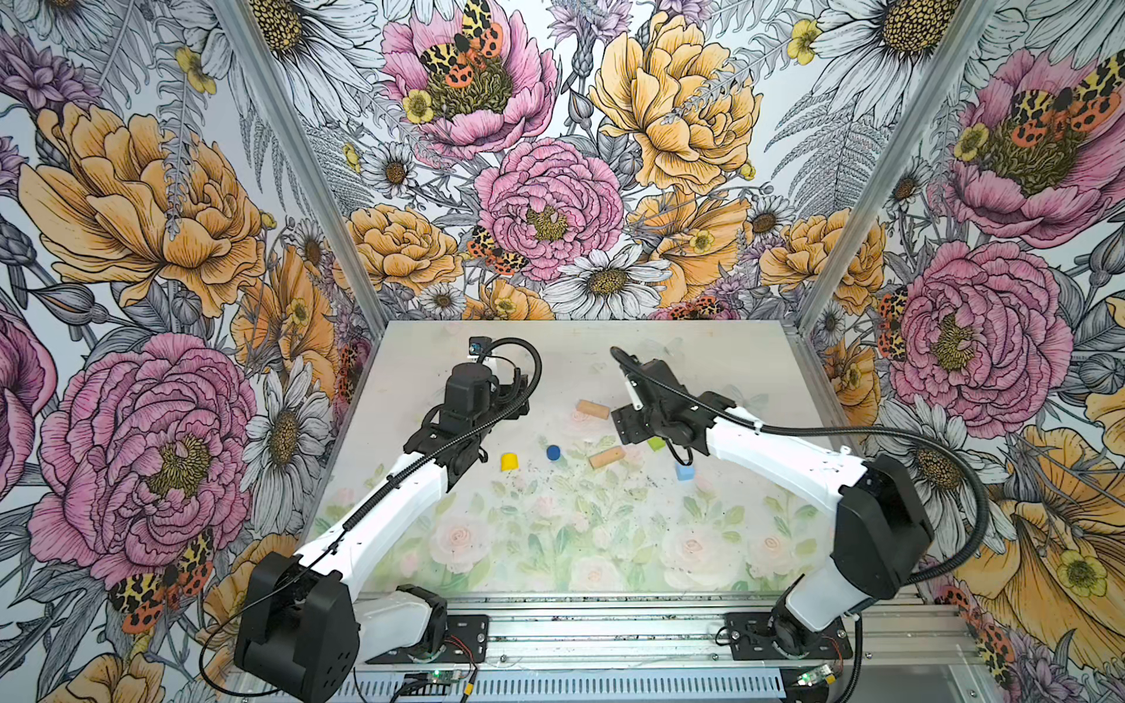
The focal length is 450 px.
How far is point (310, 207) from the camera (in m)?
0.939
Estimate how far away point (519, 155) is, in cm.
91.4
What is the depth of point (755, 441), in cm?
55.2
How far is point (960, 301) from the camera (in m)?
0.783
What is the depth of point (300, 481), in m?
0.906
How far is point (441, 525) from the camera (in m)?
0.876
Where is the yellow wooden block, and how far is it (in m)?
(509, 461), 0.959 m
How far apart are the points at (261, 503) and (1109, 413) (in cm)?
127.7
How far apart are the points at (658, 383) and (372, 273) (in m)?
0.832
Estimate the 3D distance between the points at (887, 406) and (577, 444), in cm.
67.7
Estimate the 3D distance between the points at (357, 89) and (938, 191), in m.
1.092
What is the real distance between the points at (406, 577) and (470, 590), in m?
0.121
